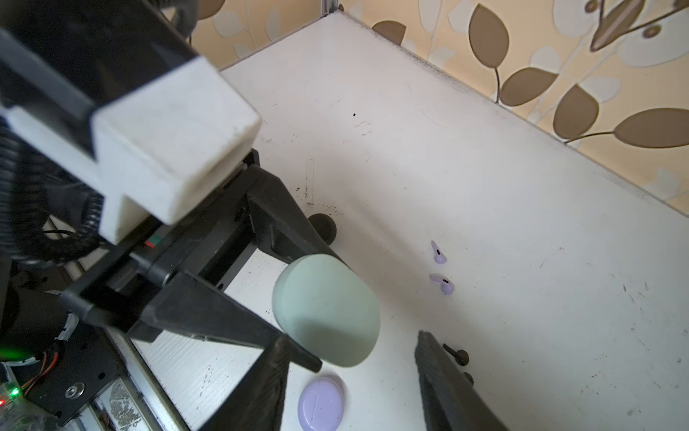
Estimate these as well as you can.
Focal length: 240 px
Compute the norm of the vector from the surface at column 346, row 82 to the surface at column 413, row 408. approx 0.537m
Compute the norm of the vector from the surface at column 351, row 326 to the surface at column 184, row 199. approx 0.097m
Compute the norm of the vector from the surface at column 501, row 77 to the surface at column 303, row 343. approx 0.627m
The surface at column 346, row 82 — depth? Close to 0.522m.
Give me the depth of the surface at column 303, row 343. 0.113m from the camera.
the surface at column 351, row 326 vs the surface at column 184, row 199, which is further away the surface at column 351, row 326
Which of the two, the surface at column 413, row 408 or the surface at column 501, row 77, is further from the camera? I think the surface at column 501, row 77.
